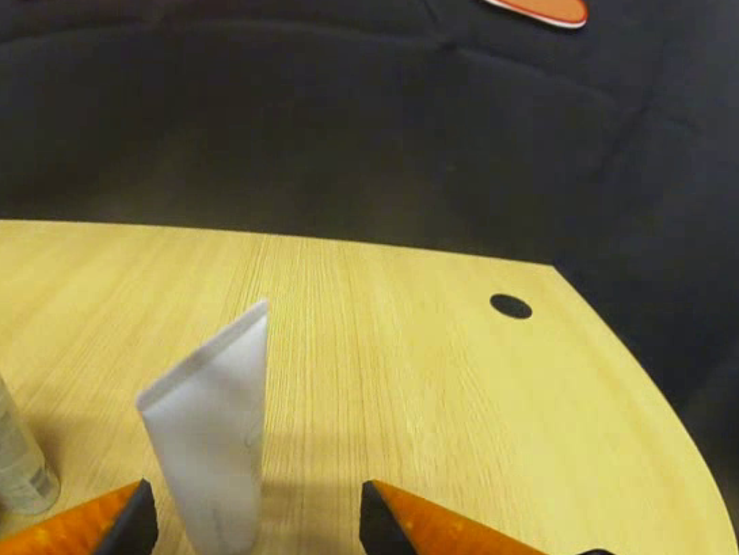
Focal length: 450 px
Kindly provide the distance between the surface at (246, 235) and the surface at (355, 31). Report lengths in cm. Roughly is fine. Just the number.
32

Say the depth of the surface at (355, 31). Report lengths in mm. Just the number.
390

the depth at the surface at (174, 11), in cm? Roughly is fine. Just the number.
34

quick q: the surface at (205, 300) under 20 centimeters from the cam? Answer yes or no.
no

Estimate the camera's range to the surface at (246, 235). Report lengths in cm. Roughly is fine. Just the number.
55

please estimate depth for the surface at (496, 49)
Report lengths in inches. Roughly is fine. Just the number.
16

